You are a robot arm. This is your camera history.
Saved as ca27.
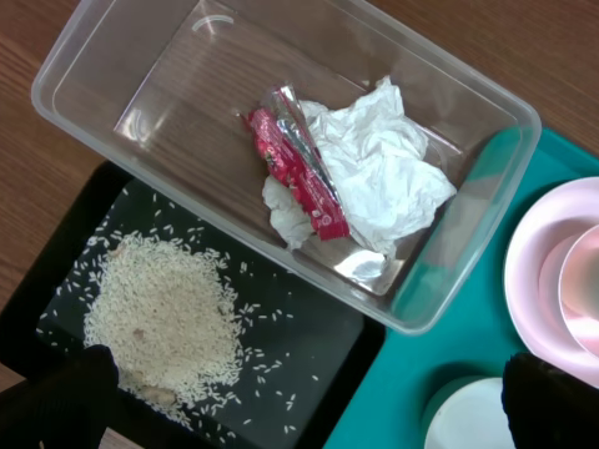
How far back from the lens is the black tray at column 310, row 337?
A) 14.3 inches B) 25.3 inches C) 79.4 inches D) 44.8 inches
A
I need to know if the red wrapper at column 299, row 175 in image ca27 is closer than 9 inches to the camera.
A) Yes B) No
B
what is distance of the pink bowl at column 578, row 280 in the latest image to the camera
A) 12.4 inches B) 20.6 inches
A
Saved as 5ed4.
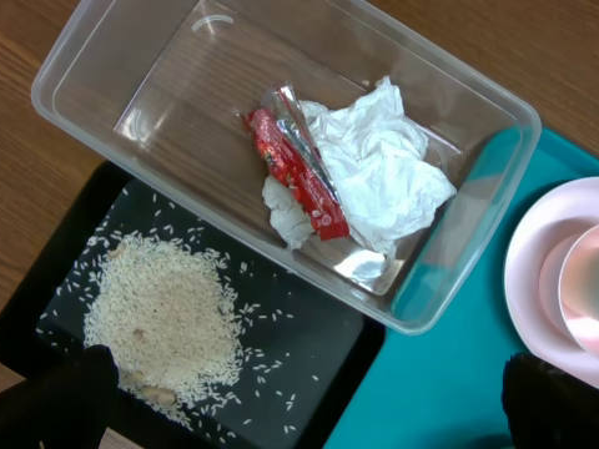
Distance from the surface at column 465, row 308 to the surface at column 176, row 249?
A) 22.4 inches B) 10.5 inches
B
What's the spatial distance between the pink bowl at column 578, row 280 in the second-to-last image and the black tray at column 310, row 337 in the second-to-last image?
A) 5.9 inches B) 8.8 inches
B
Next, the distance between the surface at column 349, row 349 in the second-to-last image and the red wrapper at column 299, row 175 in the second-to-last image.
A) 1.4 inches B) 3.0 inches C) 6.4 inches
C
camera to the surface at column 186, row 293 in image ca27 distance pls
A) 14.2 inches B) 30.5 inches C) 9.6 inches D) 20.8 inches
A
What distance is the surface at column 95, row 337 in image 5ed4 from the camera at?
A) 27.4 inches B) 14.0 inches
B
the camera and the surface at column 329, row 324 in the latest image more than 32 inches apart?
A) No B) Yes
A
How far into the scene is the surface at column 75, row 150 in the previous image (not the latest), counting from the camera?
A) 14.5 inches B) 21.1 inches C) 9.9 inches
A
